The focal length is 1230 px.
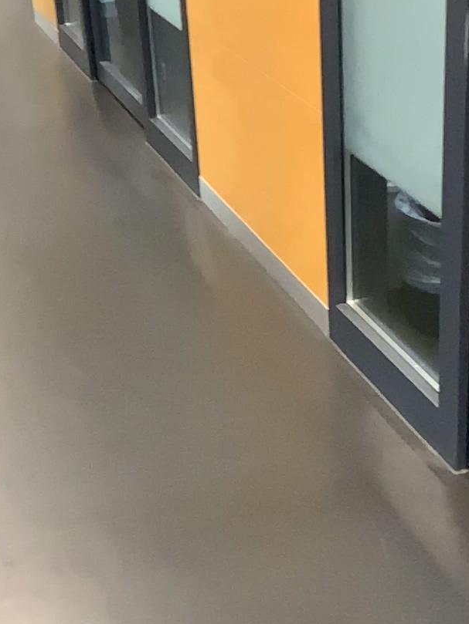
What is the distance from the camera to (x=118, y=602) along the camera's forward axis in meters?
2.21

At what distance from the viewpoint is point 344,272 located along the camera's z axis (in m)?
2.98

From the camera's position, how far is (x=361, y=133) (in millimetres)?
2624

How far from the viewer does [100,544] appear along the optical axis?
2.37m

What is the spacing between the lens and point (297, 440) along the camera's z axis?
2.65 m

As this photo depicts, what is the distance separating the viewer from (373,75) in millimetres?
2538

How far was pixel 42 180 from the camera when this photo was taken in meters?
4.19

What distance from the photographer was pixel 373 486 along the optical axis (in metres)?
2.48

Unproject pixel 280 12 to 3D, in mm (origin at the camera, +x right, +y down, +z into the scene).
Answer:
(107, -704, 2888)

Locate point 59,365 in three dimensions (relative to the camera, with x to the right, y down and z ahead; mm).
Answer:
(-429, 131, 3019)

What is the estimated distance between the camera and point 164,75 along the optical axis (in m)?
4.06
